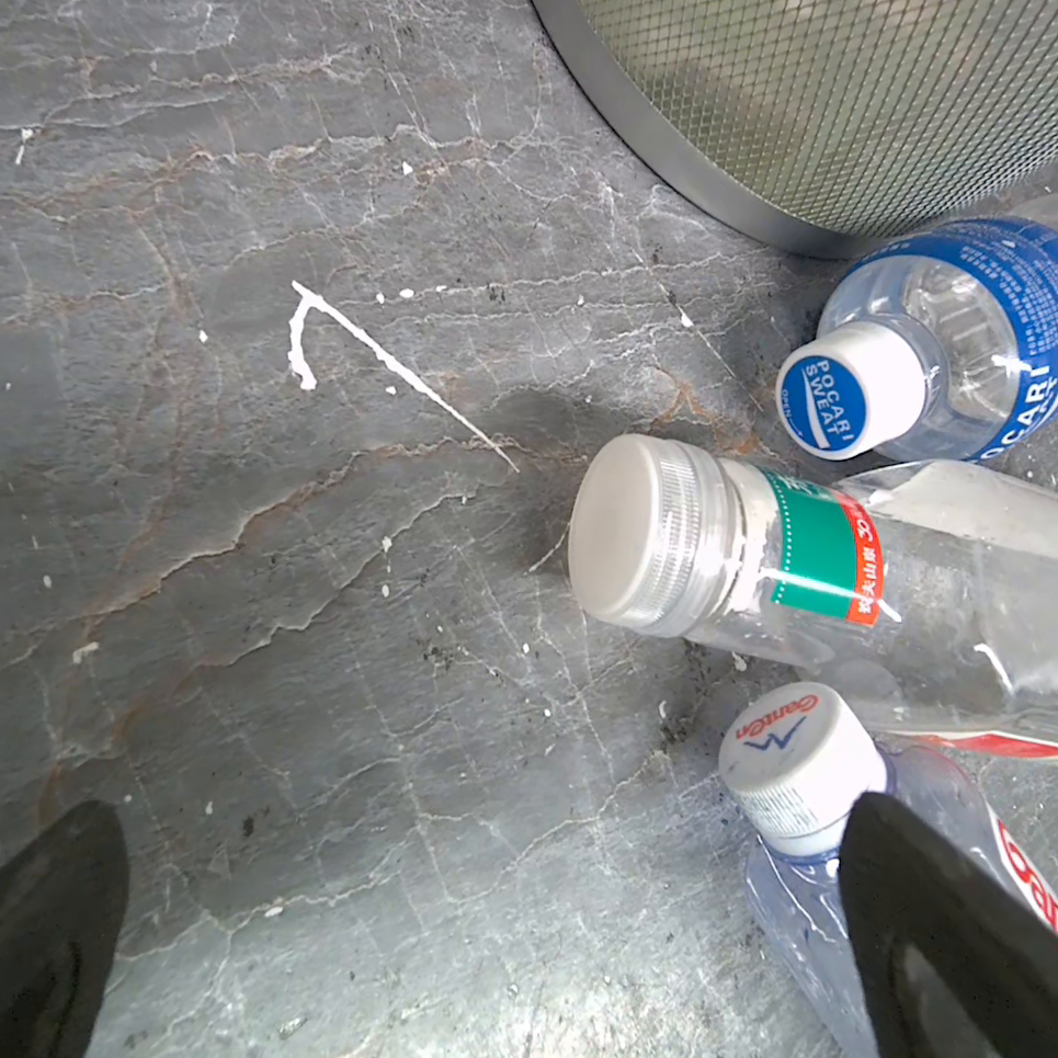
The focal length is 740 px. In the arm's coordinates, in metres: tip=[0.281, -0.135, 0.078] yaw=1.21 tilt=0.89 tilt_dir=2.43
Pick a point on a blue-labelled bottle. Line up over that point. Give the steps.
Blue-labelled bottle: pixel (1005, 331)
Going straight down, the gripper lands at: (352, 805)
Error right in the image ≈ 0.148 m
Error up in the image ≈ 0.100 m
Image right, in the arm's axes = (cos(yaw), sin(yaw)) = (cos(1.21), sin(1.21)) = (0.353, 0.936)
Image up, in the arm's axes = (-sin(yaw), cos(yaw)) = (-0.936, 0.353)
Move = error right * image right + error up * image up = 0.148 * (0.353, 0.936) + 0.100 * (-0.936, 0.353) = (-0.041, 0.174) m
Target = tip + move = (0.281, -0.135) + (-0.041, 0.174) = (0.240, 0.039) m
Length of the move = sqrt((-0.041)^2 + 0.174^2) = 0.179 m
Lined up before the move (within 0.02 m)? 0.179 >= 0.02, so no
